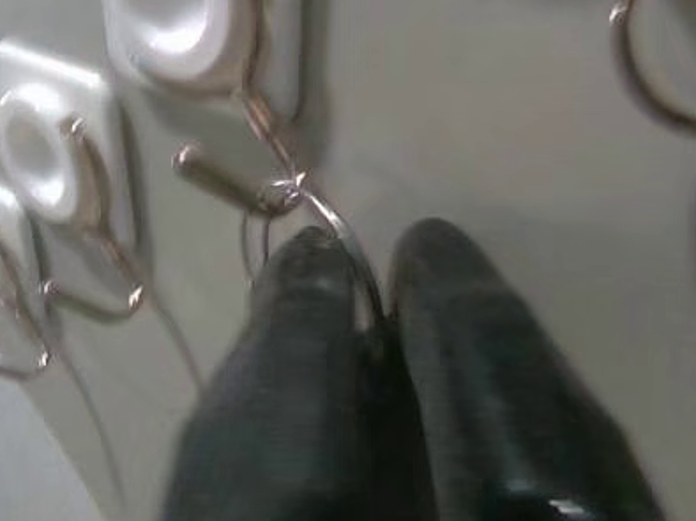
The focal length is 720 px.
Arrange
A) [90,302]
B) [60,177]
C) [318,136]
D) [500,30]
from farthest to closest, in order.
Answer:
1. [90,302]
2. [60,177]
3. [318,136]
4. [500,30]

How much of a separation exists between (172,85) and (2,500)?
11.25 inches

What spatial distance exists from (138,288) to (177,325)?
0.044 ft

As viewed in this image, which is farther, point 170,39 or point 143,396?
point 143,396

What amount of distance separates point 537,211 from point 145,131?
81 mm

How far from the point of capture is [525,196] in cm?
9.9

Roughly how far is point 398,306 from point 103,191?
8.4cm

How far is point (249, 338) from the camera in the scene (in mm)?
73

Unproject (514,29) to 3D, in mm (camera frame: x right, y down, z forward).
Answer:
(21, -29, 90)

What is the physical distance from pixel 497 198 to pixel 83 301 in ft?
0.43

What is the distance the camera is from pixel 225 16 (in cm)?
10.1

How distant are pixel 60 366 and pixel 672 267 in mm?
188

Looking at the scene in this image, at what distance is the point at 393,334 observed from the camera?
90 mm

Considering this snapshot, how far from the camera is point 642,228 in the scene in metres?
0.09

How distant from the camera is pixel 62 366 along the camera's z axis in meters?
0.22

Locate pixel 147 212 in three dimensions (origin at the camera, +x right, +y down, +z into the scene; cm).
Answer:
(-4.4, -1.1, 15.6)

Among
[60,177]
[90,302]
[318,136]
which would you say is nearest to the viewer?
[318,136]

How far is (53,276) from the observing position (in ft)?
0.63

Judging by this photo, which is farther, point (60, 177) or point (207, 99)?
point (60, 177)

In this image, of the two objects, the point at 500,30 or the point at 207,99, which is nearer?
the point at 500,30

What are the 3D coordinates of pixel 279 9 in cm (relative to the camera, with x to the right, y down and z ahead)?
(-1.0, -3.6, 10.0)

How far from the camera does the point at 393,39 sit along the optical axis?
0.332ft

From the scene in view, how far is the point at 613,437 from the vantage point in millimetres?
71
